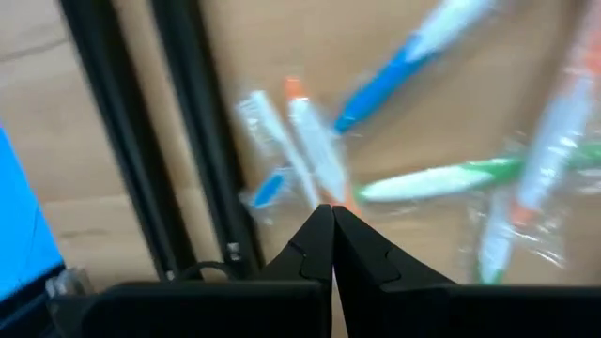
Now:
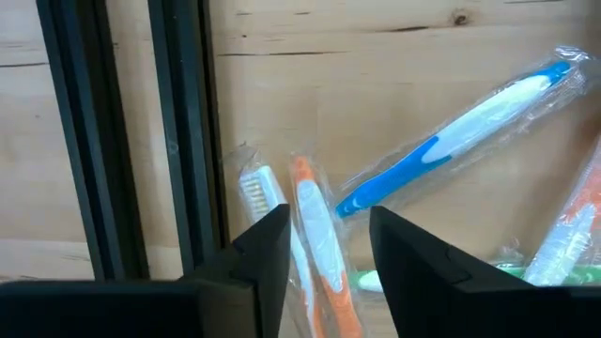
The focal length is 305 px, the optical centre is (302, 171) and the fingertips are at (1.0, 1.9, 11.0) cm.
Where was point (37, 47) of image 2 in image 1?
[53, 30]
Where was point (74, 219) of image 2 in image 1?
[111, 174]
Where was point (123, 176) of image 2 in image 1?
[145, 129]
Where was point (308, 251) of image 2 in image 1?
[310, 167]
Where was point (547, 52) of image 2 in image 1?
out of view
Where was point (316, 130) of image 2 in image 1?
[302, 50]
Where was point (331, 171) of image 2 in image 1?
[322, 88]
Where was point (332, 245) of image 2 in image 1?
[331, 160]
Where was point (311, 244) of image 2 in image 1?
[312, 161]
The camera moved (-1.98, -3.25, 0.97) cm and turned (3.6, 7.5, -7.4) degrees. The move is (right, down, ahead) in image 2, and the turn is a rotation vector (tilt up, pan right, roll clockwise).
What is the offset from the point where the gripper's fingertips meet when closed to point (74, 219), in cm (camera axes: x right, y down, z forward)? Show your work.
Same point in image 1: (111, 174)
Lens distortion: small
With the camera's turn undone = (111, 174) rotated by (-3.6, -7.5, 7.4) degrees = (50, 165)
Shift in y = 165 - 219 = -54 px
Pixels from centre = 165 - 171 = -6 px
Depth = (focal length * move down - pixels from centre * move ahead) / shift = (305 * (-3.25) - (-6) * 0.97) / (-54) = (-991.25 - (-5.82)) / (-54) = -985.43 / (-54) = 18.2 cm
Right of the camera: about -13.8 cm
Down from the camera: about 2.9 cm
Offset = (right, down, depth) - fingertips = (-13.8, 2.9, 18.2) - (1.0, 1.9, 11.0) = (-14.8, 1.0, 7.2) cm
Between the fingers? no
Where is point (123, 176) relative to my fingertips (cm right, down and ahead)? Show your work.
Same point in image 1: (145, 129)
Lens distortion: small
With the camera's turn undone = (145, 129) rotated by (-3.6, -7.5, 7.4) degrees = (99, 122)
Shift in y = 122 - 176 = -54 px
Pixels from centre = 122 - 171 = -49 px
Depth = (focal length * move down - pixels from centre * move ahead) / shift = (305 * (-3.25) - (-49) * 0.97) / (-54) = (-991.25 - (-47.53)) / (-54) = -943.72 / (-54) = 17.5 cm
Right of the camera: about -10.4 cm
Down from the camera: about 0.2 cm
Offset = (right, down, depth) - fingertips = (-10.4, 0.2, 17.5) - (1.0, 1.9, 11.0) = (-11.4, -1.7, 6.5) cm
Between the fingers? no
